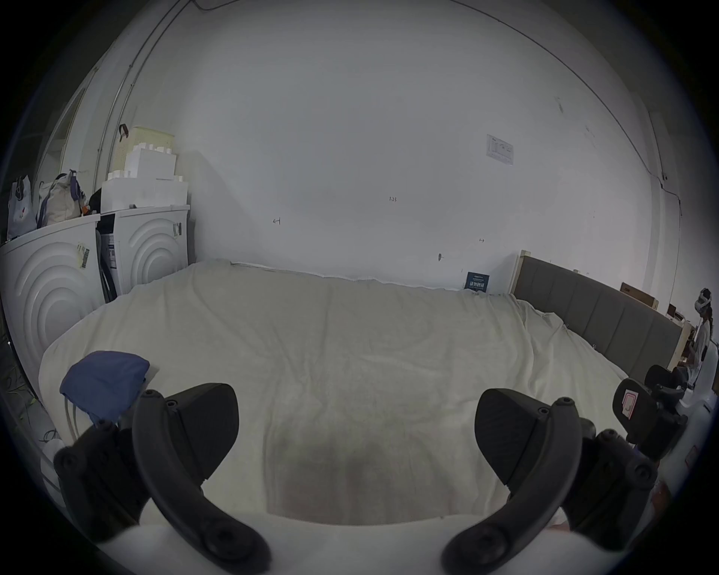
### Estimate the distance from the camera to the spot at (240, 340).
458 mm.

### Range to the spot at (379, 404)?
355 mm.

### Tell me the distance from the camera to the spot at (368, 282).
1063 mm.

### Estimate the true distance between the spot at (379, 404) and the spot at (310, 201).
1075 mm.

